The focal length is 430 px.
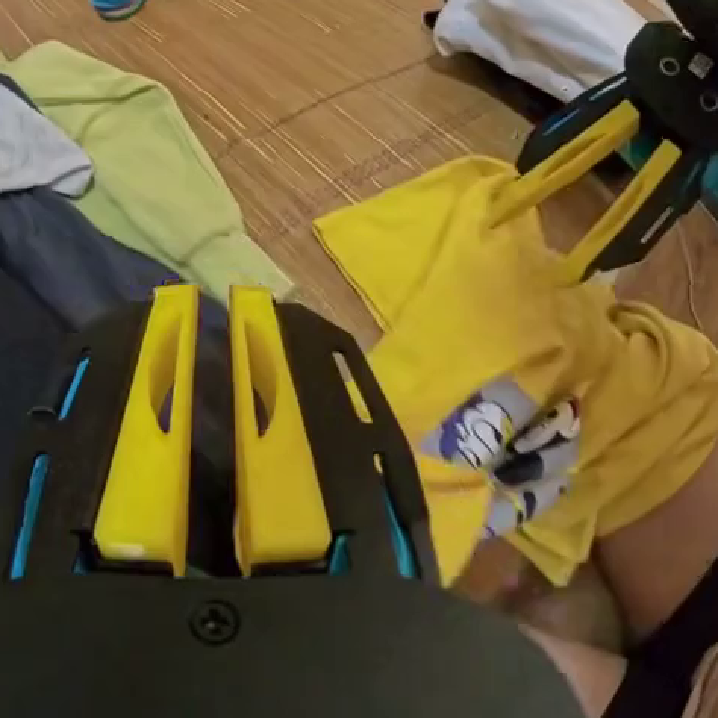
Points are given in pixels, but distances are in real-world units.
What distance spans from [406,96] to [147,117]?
29.4cm

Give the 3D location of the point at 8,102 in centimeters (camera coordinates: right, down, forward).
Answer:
(-30.1, -22.7, 24.2)

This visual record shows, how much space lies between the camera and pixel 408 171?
39.3 cm

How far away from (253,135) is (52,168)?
0.195 meters

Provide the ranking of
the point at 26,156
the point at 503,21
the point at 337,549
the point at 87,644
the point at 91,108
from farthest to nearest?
the point at 503,21, the point at 91,108, the point at 26,156, the point at 337,549, the point at 87,644

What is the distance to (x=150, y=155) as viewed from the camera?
1.072 ft

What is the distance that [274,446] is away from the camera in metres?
0.080

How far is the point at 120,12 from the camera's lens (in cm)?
40.0

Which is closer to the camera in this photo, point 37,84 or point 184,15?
point 37,84

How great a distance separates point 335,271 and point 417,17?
1.600 ft

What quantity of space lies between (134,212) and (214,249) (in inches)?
3.22

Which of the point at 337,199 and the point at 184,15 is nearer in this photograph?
the point at 337,199

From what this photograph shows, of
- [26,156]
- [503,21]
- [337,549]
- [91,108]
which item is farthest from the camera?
[503,21]

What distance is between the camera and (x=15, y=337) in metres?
0.210

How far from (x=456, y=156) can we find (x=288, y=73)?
0.211m

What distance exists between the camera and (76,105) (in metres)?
0.299

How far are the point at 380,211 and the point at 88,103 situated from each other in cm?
30.7

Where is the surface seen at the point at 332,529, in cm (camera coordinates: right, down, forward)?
(-0.3, 2.9, 7.1)

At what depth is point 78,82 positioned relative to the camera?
293 millimetres

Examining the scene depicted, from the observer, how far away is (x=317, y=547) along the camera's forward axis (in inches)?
2.69

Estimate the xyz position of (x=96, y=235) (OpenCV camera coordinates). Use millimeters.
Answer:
(-202, -95, 278)

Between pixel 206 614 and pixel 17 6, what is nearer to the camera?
pixel 206 614

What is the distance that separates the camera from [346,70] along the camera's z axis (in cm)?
43.4
